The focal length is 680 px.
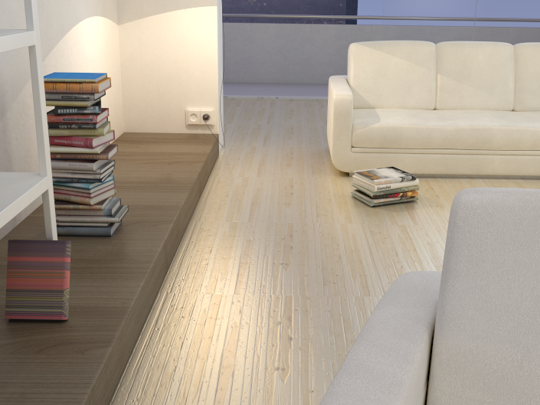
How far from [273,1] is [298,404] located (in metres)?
11.7

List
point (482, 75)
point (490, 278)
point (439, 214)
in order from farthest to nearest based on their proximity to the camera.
point (482, 75), point (439, 214), point (490, 278)

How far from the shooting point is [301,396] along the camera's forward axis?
2.15 meters

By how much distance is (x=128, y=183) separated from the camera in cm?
381

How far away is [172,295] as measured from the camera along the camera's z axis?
2.84 metres

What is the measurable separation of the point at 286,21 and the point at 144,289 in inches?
446

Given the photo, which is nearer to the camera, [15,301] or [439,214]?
[15,301]

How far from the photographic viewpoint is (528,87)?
4.90 meters

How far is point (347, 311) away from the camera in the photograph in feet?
8.87

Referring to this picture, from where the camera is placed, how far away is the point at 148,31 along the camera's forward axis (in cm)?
487

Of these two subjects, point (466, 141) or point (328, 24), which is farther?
point (328, 24)

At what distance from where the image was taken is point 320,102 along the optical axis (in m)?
7.48

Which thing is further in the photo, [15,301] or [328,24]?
[328,24]

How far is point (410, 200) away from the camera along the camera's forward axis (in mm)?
4047

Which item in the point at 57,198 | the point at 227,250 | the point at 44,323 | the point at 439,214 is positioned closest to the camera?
the point at 44,323

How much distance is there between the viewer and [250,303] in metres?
2.76

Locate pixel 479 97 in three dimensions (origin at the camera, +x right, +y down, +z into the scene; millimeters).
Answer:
(1534, -767, 4908)

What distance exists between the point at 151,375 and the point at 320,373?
0.56m

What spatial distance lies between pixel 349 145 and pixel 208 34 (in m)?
1.33

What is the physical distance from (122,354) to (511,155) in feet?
10.4

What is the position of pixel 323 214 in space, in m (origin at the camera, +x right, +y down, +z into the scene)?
(0.30, 0.07, 3.83)

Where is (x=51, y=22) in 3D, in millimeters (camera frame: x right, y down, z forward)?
(-1130, -933, 3526)

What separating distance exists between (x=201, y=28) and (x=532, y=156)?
8.08 feet
